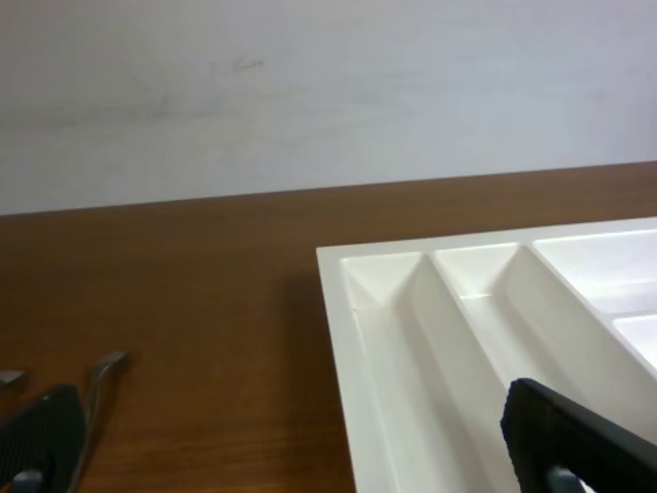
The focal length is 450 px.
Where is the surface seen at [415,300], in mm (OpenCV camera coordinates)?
(72, 46, 380)

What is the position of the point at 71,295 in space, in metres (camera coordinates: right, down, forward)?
(-0.253, 0.048, 0.420)

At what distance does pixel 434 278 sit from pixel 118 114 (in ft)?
1.460

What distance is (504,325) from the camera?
0.366m

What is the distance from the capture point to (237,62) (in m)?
0.536

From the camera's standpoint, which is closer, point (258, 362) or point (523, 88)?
point (258, 362)

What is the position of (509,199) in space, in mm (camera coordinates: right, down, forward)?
(222, -58, 564)

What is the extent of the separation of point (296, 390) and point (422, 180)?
40.2cm

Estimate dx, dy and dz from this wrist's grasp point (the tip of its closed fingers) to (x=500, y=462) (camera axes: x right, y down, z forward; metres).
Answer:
(0.106, 0.090, 0.167)

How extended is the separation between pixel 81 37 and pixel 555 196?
1.986ft

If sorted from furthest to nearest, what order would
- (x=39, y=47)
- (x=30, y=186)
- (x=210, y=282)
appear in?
(x=30, y=186), (x=39, y=47), (x=210, y=282)

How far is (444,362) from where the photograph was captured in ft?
1.080

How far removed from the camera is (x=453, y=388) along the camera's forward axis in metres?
0.312

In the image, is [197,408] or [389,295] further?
[389,295]

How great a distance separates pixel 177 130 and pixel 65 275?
0.757ft

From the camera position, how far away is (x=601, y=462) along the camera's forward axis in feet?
0.228

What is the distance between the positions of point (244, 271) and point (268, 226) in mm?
99

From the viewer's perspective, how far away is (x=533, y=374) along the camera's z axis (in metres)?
0.322

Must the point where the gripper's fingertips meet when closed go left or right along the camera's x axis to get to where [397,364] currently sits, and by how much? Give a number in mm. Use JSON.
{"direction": "right", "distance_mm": 59}

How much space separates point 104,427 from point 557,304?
330mm

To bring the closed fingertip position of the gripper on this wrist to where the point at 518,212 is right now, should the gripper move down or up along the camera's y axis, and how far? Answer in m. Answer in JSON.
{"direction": "up", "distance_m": 0.073}

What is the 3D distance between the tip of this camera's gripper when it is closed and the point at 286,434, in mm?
205

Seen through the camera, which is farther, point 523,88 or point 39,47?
point 523,88

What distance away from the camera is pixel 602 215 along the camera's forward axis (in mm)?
518

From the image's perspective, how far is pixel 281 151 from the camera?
593mm

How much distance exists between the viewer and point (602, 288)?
402mm

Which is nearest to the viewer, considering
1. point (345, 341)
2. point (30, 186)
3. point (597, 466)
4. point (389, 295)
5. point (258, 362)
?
point (597, 466)
